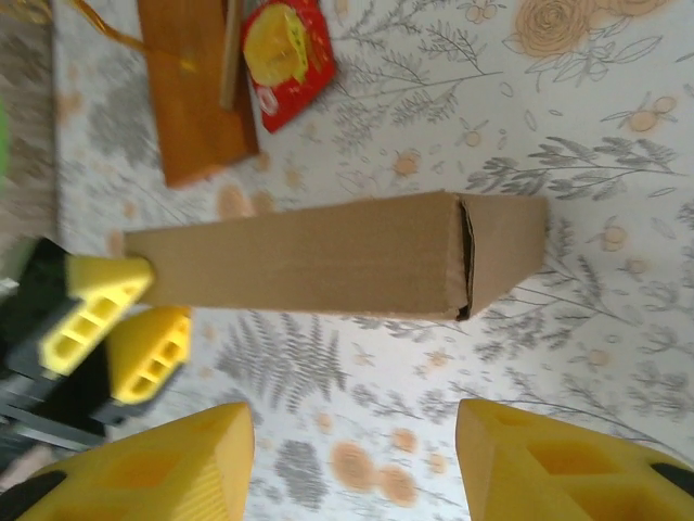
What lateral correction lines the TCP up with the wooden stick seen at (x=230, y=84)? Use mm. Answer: left 98 mm
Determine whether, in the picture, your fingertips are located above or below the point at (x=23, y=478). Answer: above
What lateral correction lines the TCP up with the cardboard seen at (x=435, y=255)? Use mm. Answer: right 26 mm
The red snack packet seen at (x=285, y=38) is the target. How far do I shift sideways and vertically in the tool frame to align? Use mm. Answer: left 49 mm, up 89 mm
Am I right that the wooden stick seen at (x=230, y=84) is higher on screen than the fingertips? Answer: yes
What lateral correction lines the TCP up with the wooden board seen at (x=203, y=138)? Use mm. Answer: left 132 mm
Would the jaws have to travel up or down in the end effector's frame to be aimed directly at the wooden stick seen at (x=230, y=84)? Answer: up
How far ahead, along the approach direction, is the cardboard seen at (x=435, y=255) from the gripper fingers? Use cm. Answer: 5.1 cm
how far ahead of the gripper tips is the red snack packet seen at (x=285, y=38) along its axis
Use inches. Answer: 11.9 in
